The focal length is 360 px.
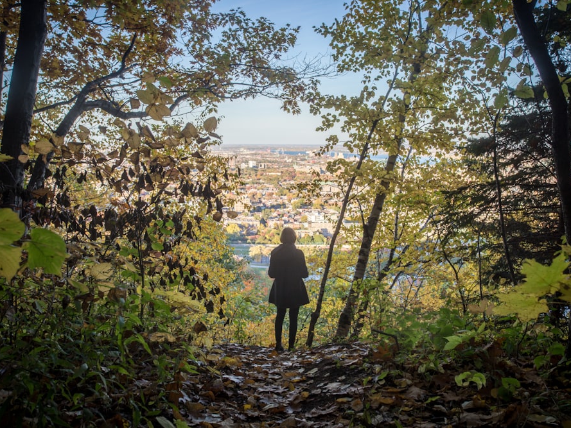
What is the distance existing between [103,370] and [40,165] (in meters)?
2.76

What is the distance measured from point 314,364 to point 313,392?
102cm

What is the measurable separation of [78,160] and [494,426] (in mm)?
3299

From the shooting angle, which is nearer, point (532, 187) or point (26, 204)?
point (26, 204)

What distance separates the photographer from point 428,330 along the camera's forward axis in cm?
279

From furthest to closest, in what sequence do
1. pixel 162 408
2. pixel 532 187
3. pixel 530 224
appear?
1. pixel 530 224
2. pixel 532 187
3. pixel 162 408

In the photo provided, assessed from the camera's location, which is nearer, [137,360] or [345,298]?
[137,360]

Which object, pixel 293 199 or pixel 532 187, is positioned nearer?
pixel 532 187

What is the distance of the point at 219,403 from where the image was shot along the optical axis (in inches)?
109

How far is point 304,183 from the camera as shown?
7052 millimetres

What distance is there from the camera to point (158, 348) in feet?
10.0

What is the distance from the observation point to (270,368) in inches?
171

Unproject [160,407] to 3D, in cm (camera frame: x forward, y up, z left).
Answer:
(215, -116, 75)

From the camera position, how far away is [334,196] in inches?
296

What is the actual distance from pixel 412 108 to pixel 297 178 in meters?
2.86

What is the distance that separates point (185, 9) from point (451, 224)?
6636 millimetres

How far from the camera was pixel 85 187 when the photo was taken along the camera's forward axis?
10.3m

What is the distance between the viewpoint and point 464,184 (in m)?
8.16

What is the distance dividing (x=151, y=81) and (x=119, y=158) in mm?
1025

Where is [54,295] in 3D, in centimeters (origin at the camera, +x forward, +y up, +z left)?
(248, -56, 157)

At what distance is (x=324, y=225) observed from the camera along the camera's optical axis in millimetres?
14046

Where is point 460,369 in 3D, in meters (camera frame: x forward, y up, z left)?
(2.40, -1.06, -1.18)

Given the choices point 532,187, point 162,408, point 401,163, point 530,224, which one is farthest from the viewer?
point 401,163
